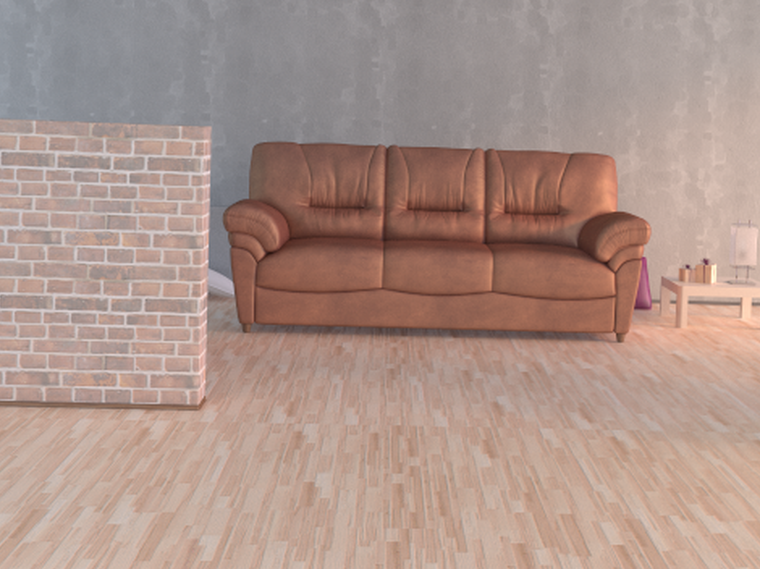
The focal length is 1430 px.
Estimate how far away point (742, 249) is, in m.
8.226
